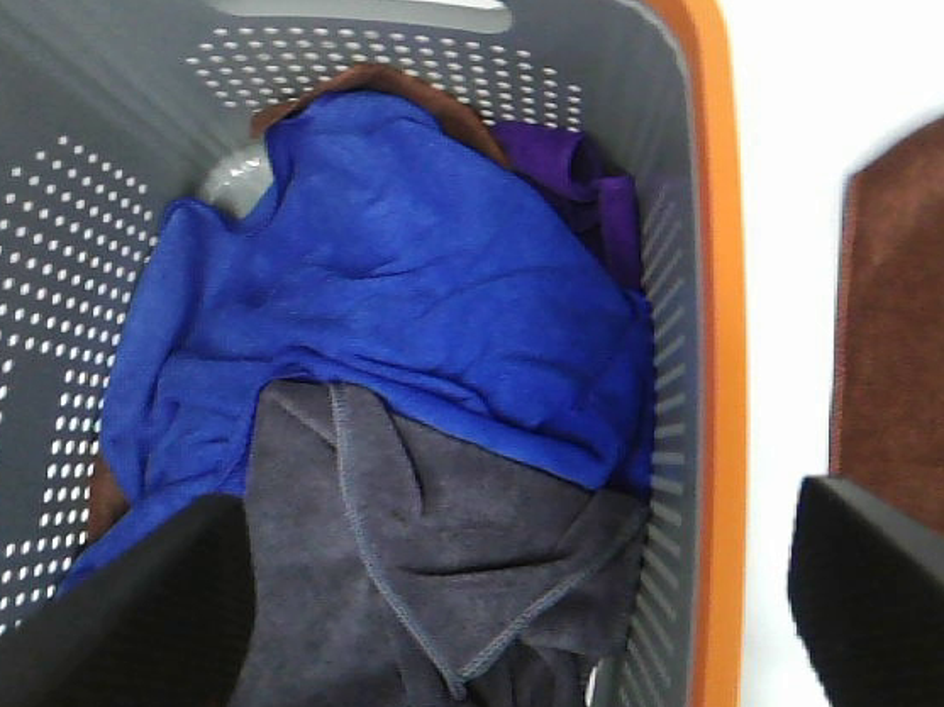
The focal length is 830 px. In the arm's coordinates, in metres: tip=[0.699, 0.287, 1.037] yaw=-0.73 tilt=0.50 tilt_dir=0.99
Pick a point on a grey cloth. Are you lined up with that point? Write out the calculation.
Grey cloth: pixel (433, 601)
Where the gripper would land: (547, 475)
Gap right in the picture ≈ -0.050 m
Gap up in the picture ≈ -0.054 m
Picture right, in the arm's axes = (cos(yaw), sin(yaw)) = (cos(-0.73), sin(-0.73)) = (0.745, -0.667)
Picture up, in the arm's axes = (-sin(yaw), cos(yaw)) = (0.667, 0.745)
Move = gap right * picture right + gap up * picture up = -0.050 * (0.745, -0.667) + (-0.054) * (0.667, 0.745) = (-0.073, -0.007) m
New position = tip + move = (0.699, 0.287) + (-0.073, -0.007) = (0.626, 0.280) m
Length of the move = sqrt((-0.073)^2 + (-0.007)^2) = 0.073 m
Lined up (within 0.02 m)? 0.073 >= 0.02, so no
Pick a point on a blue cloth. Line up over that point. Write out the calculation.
Blue cloth: pixel (382, 278)
Where the gripper would land: (547, 475)
Gap right in the picture ≈ -0.077 m
Gap up in the picture ≈ 0.088 m
Picture right, in the arm's axes = (cos(yaw), sin(yaw)) = (cos(-0.73), sin(-0.73)) = (0.745, -0.667)
Picture up, in the arm's axes = (-sin(yaw), cos(yaw)) = (0.667, 0.745)
Move = gap right * picture right + gap up * picture up = -0.077 * (0.745, -0.667) + 0.088 * (0.667, 0.745) = (0.001, 0.117) m
New position = tip + move = (0.699, 0.287) + (0.001, 0.117) = (0.700, 0.404) m
Length of the move = sqrt(0.001^2 + 0.117^2) = 0.117 m
Lined up before the move (within 0.02 m)? 0.117 >= 0.02, so no
